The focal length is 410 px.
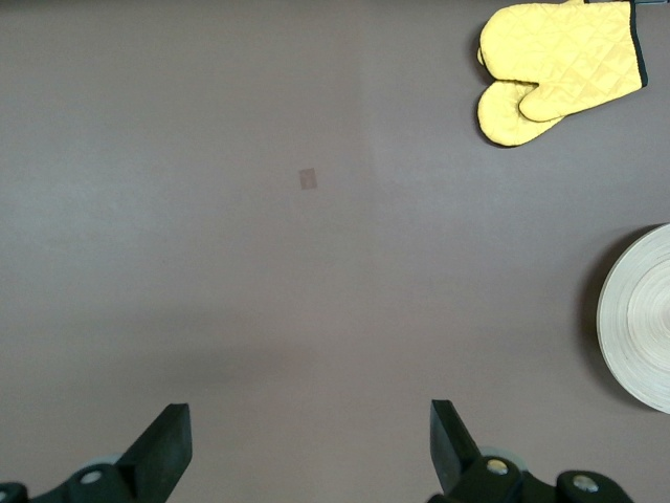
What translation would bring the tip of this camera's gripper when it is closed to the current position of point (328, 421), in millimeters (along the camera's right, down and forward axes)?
(-5, 196, 467)

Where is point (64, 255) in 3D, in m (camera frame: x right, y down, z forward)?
(-0.417, -0.001, 0.613)

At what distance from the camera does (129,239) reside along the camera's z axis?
2.010ft

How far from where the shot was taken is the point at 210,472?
0.634 meters

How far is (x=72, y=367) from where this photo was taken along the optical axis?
24.50 inches

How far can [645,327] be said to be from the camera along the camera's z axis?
0.609 m

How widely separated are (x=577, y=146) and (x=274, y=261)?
492 millimetres

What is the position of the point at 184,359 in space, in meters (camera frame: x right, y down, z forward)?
(-0.237, 0.160, 0.624)

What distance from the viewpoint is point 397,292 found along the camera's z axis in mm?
621

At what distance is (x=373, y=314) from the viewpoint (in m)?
0.623

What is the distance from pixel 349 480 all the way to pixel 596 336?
0.449m

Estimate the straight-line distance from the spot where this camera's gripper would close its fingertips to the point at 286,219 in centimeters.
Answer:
46.9

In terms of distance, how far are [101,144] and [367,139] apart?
0.401m

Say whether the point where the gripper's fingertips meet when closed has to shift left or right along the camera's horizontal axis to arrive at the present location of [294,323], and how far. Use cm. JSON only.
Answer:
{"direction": "left", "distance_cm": 5.6}

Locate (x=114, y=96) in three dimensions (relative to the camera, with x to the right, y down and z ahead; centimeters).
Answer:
(-33.4, -23.8, 60.1)

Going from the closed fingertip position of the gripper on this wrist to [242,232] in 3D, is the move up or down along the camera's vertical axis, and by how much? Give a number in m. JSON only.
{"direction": "up", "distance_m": 0.099}

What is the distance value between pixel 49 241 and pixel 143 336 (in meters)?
0.203

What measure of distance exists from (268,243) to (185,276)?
0.136m

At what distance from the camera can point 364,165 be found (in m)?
0.610

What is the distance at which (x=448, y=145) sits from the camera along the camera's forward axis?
2.001 ft

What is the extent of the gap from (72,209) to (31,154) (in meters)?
0.100

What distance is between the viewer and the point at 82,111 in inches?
23.67
